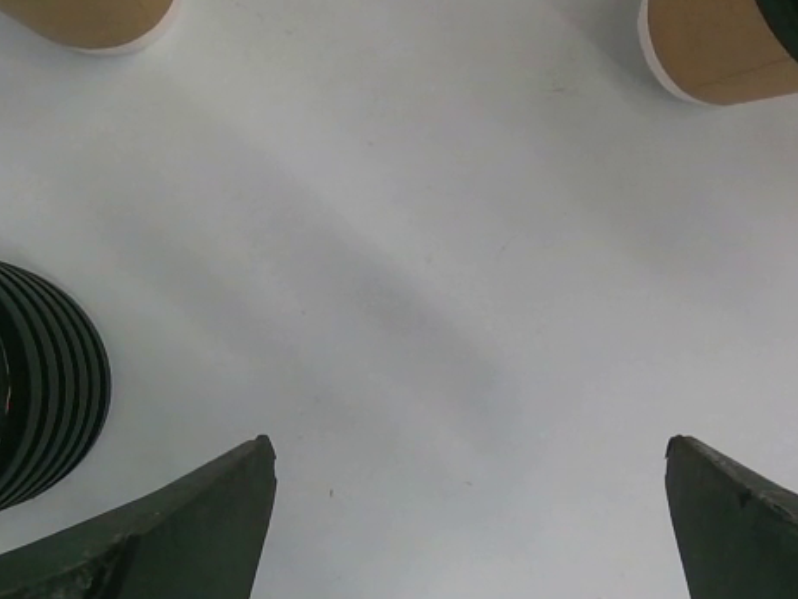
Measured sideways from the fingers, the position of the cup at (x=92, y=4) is 121 millimetres left.
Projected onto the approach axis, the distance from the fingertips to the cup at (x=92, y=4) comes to 149 millimetres.
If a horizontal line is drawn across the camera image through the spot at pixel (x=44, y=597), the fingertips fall above it.
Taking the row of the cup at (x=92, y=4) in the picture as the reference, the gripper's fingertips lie below it.
